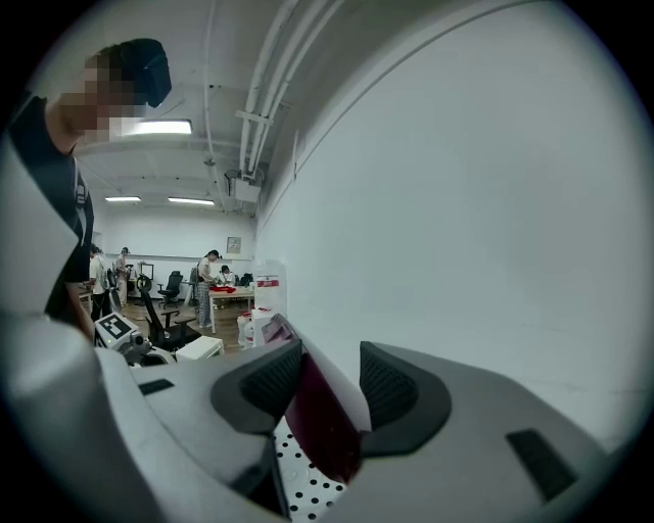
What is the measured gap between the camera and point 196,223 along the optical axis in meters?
4.33

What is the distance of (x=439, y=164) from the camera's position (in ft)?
1.02

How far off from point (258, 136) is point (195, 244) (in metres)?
4.80

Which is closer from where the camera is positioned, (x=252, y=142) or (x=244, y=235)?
(x=252, y=142)

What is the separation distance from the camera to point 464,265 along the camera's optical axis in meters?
0.27

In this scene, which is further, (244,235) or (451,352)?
(244,235)

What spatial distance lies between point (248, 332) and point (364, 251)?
2.33m

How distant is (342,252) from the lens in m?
0.67

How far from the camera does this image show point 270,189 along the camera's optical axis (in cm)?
279.7

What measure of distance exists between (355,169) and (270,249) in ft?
6.56

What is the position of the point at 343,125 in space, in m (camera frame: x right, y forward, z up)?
(0.083, 0.703, 0.791)

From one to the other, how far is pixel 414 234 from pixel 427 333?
264mm

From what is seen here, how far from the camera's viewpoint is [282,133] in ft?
6.92

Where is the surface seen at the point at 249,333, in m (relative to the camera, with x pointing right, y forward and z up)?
(-1.220, 2.100, -1.076)

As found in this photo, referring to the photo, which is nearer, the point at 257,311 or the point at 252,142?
the point at 257,311

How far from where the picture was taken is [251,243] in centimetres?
540.6

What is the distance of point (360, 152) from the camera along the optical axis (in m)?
0.59

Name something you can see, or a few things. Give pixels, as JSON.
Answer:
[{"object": "lid", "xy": [322, 419]}]
